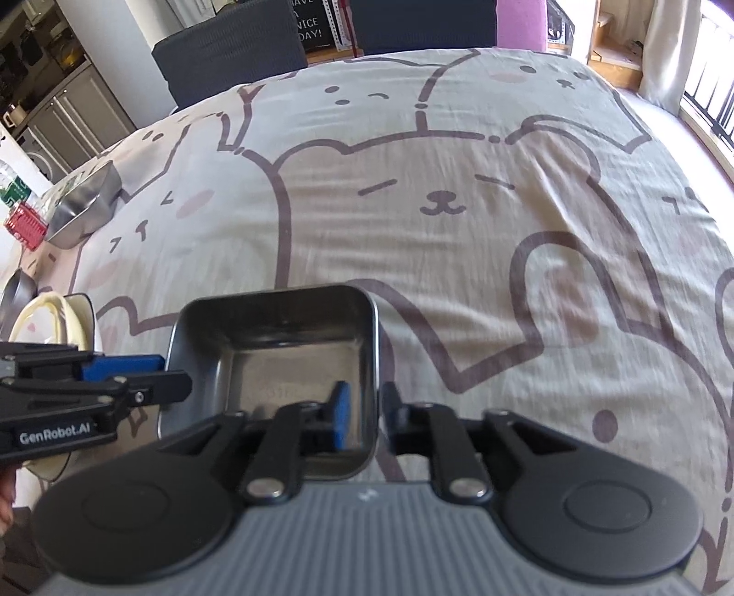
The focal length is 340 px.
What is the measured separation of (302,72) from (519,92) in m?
0.320

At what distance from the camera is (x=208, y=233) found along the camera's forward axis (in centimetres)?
30.2

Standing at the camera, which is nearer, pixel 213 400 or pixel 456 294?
pixel 213 400

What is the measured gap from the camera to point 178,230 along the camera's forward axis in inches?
12.38

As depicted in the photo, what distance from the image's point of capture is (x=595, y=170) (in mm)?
258

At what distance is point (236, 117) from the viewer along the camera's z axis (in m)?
0.398

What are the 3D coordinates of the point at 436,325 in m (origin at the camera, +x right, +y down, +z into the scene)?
(0.046, 0.009, 0.223)

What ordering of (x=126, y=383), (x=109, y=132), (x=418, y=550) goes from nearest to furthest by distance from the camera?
(x=418, y=550)
(x=126, y=383)
(x=109, y=132)

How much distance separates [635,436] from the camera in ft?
0.533

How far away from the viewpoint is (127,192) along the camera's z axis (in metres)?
0.383

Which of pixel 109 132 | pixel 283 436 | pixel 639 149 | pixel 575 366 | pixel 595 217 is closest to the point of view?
pixel 283 436

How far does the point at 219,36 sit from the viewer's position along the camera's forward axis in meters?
0.599

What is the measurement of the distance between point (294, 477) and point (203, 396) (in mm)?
165

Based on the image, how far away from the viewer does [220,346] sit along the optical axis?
212 mm

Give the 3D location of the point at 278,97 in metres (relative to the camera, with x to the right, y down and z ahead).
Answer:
(-0.125, -0.301, 0.401)

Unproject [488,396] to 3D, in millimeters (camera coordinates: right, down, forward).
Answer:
(75, 53, 197)

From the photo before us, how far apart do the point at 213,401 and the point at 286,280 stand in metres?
0.108

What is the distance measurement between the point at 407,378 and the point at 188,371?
138mm

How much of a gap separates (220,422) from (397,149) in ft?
0.984

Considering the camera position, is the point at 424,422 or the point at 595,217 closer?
the point at 424,422

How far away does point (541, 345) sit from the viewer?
0.666ft

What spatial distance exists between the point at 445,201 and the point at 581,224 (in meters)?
0.119

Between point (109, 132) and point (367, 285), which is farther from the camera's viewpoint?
point (109, 132)
